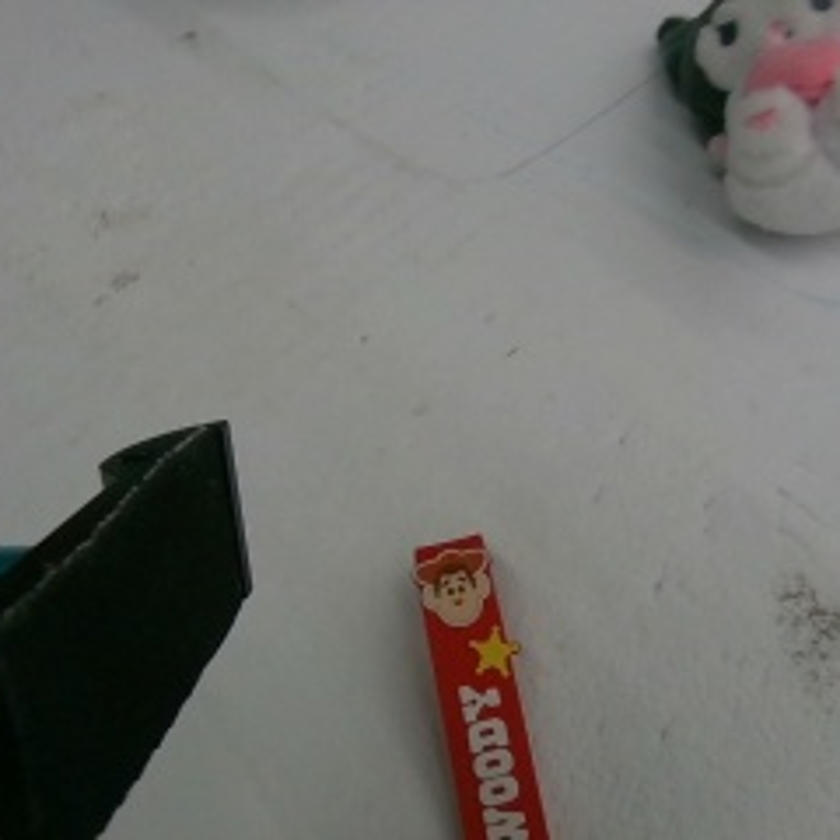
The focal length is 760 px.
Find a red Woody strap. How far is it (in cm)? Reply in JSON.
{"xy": [474, 649], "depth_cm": 16.1}
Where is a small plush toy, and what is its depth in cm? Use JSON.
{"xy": [782, 85], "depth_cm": 21.6}
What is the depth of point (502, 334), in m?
0.226
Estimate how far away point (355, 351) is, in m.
0.223
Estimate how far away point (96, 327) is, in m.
0.228
